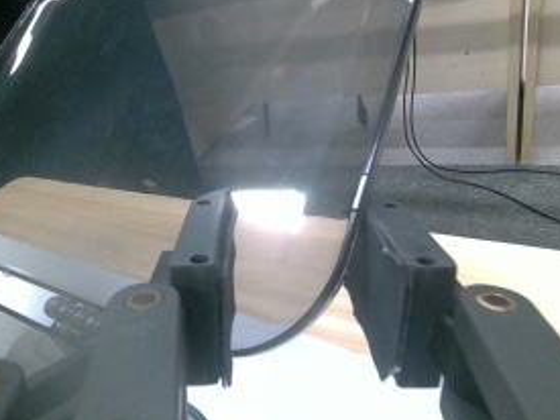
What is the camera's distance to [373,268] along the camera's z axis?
87mm

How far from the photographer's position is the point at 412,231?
87 millimetres

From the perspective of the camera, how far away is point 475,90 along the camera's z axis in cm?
121.2

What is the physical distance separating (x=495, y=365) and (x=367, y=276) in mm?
34

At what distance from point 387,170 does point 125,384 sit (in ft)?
4.858

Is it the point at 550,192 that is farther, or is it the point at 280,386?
the point at 550,192

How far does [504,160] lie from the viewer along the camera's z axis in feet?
4.462

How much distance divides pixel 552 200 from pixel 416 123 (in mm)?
573

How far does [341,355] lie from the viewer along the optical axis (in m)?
0.198

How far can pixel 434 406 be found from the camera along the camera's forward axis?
0.563 feet

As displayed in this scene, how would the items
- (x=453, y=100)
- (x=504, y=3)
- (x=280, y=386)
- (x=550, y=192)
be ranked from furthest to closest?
(x=453, y=100) > (x=550, y=192) > (x=504, y=3) > (x=280, y=386)

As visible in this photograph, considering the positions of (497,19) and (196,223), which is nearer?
(196,223)

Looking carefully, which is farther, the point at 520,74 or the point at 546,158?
the point at 546,158

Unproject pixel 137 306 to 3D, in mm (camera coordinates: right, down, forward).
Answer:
(-22, 15, 68)

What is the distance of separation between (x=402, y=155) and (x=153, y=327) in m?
1.527

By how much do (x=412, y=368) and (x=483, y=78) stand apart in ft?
4.172

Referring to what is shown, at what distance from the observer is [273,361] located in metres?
0.202

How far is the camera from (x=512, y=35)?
3.581 ft

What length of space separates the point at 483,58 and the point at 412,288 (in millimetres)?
1248

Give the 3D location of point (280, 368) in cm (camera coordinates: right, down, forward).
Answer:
(0.0, 7.1, 20.0)

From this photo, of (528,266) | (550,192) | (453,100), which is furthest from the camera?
(453,100)

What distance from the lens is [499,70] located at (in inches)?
45.62

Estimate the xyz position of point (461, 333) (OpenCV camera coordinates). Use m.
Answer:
(0.028, 0.019, 0.070)
